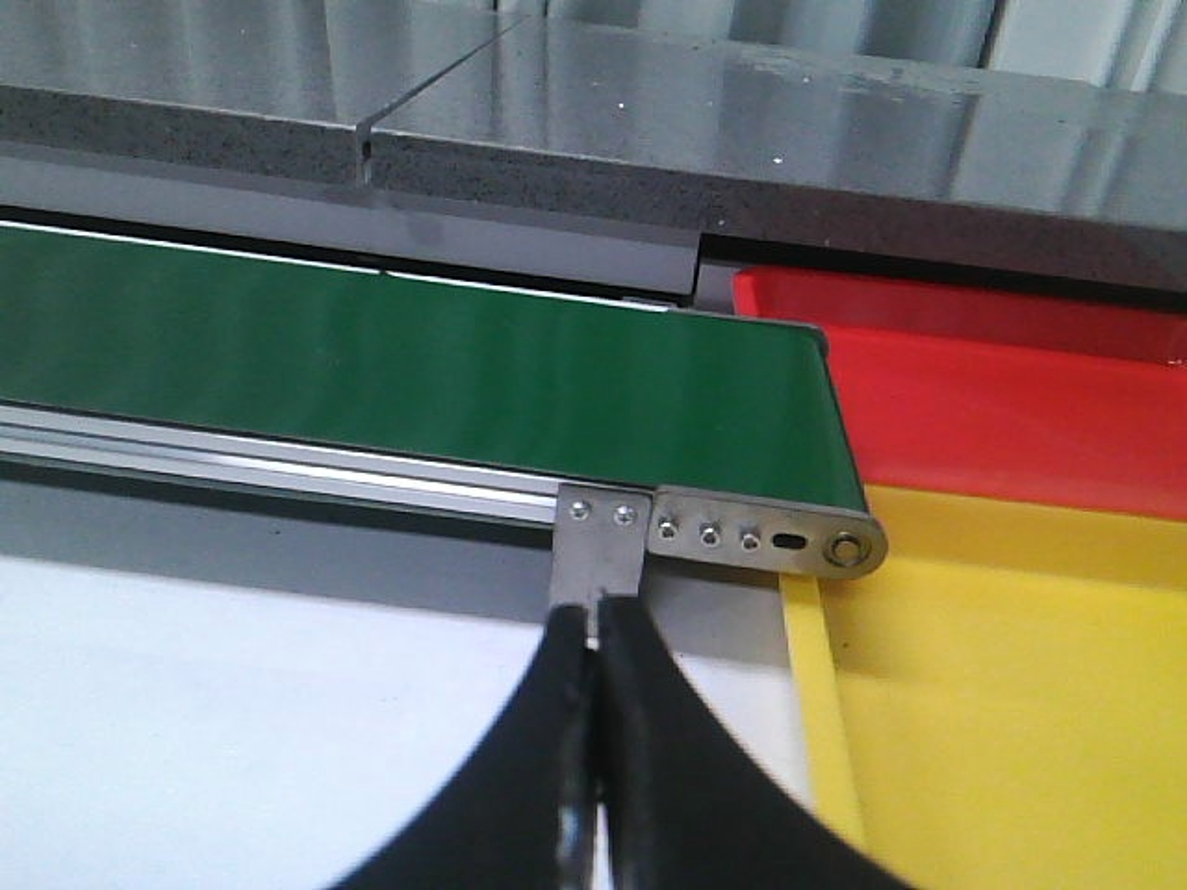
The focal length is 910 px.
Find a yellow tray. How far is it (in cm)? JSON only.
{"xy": [995, 681], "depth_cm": 34.4}
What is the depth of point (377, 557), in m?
0.378
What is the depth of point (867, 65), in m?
0.994
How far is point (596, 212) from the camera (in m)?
0.595
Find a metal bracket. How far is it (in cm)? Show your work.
Position in the image: (599, 533)
Opposite edges: (553, 556), (640, 567)
Size in the image = sqrt((640 - 553)^2 + (567 - 556)^2) = 88 px
Real size: about 3.2 cm
Distance from the camera = focal length * real size / size in the image = 910 * 3.2 / 88 = 33.1 cm
